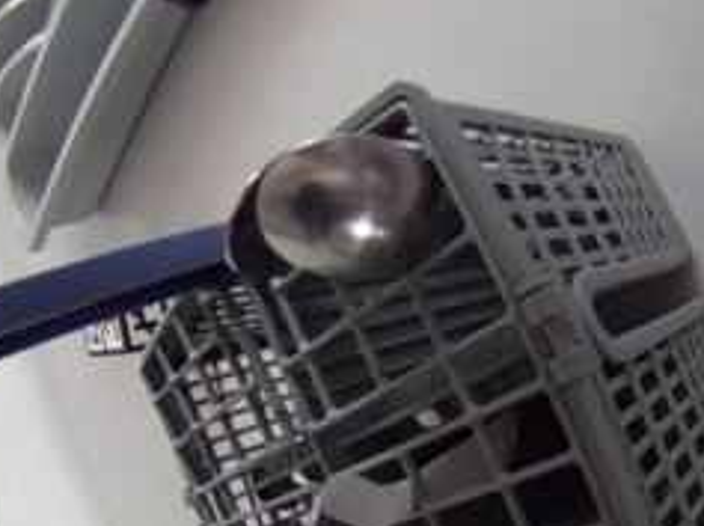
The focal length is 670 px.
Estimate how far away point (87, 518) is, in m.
0.660
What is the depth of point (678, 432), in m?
0.130
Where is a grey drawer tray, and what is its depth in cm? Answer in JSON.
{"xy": [54, 28], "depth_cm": 39.0}
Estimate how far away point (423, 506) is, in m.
0.141
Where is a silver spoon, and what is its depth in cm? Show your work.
Location: (331, 200)
Opposite edges: (253, 206), (441, 206)
Size in the image = 441 - 253 = 188 px
Actual size ≈ 3.6 cm
Distance from the camera = focal length * actual size / size in the image = 670 * 3.6 / 188 = 12.8 cm
